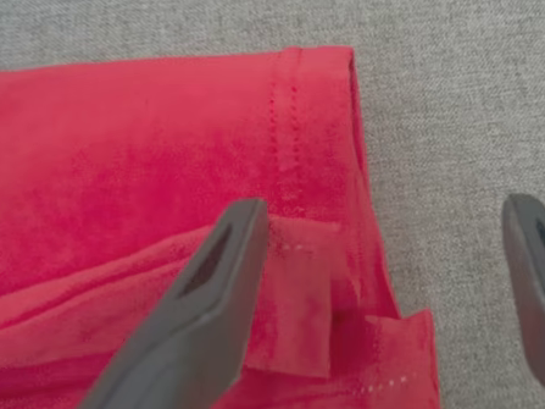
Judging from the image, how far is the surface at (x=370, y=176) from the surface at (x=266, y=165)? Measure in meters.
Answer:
0.032m
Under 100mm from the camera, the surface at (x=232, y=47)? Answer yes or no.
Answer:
no
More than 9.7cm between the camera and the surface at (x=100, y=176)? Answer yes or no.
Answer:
yes
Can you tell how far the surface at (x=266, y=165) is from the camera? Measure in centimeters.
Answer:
13.6cm
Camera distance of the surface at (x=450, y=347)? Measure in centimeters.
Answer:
14.0cm
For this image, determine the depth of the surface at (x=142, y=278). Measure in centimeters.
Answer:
12.9cm
